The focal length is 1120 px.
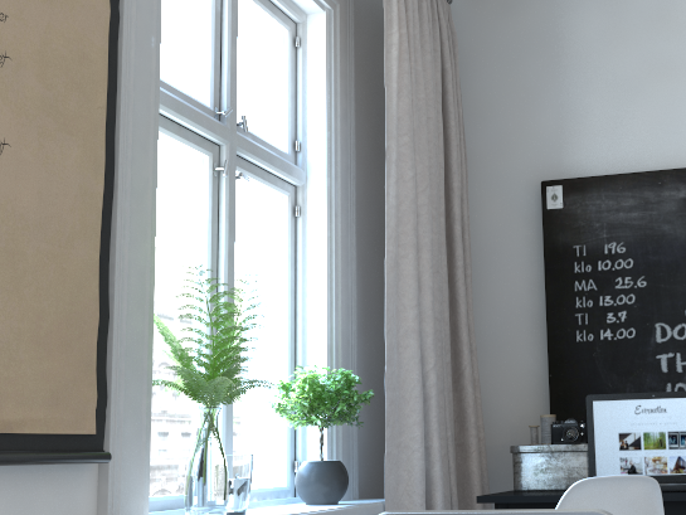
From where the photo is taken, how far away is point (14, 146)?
2.11 m

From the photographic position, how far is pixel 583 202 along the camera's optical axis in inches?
164

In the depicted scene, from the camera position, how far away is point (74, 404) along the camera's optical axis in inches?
87.9

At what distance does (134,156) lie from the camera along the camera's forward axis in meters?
2.53

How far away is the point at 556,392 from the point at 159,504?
181 centimetres

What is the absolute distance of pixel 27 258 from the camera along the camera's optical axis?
2129 mm

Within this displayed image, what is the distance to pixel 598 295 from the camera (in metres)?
4.08

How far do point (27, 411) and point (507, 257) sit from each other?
2513mm

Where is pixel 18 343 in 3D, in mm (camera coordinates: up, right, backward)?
(-155, -587, -2098)

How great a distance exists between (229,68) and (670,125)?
5.94 ft

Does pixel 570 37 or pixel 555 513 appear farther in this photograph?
pixel 570 37

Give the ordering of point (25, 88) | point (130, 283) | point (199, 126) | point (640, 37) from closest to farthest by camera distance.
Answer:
point (25, 88) → point (130, 283) → point (199, 126) → point (640, 37)

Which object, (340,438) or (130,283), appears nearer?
(130,283)

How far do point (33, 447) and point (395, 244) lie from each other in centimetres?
162

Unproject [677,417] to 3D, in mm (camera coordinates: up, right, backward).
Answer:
(-526, 1098, -3588)

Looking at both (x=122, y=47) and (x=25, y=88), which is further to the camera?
(x=122, y=47)

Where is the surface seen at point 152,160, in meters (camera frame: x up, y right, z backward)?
(0.22, -0.43, -2.60)

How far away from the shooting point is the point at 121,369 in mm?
2426

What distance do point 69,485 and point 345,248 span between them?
160 cm

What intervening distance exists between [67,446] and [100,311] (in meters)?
0.28

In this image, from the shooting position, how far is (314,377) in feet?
10.6

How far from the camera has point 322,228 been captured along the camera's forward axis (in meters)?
3.61

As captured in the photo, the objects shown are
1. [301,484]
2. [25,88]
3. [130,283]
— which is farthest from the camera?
[301,484]
